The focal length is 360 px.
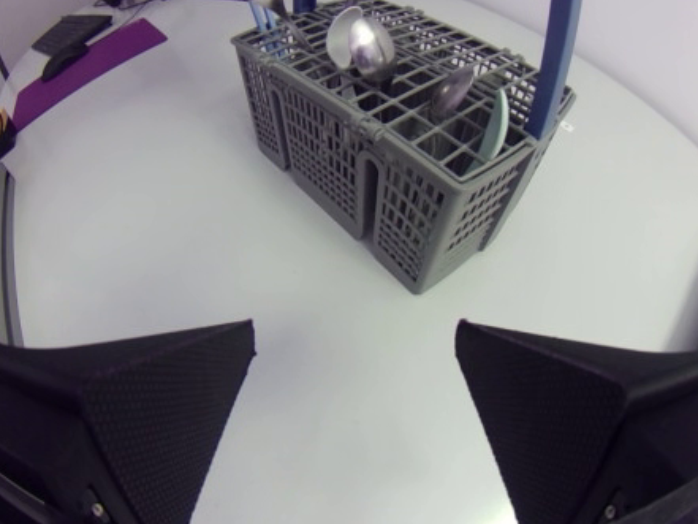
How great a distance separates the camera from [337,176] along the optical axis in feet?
0.759

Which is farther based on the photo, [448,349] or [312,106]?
[448,349]

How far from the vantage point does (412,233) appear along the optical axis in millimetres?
202

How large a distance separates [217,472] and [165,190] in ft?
0.816

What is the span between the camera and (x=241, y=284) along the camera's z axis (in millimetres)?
258

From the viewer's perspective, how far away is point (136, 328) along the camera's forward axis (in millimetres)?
237

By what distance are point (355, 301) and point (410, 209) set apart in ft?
0.287

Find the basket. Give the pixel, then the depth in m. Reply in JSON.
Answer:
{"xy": [390, 160], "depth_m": 0.175}

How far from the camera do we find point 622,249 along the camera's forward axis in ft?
0.881

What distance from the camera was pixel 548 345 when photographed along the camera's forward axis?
0.206 feet

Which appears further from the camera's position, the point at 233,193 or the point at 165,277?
the point at 233,193

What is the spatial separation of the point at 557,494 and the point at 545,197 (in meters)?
0.309

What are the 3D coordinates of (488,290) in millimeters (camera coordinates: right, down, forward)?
(103, 22, 253)

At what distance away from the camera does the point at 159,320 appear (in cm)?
24.2

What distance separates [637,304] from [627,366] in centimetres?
28.5

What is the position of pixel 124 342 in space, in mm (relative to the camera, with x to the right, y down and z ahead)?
(-47, 18, 63)

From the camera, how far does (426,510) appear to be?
0.583 ft

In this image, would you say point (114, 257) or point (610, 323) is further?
point (114, 257)
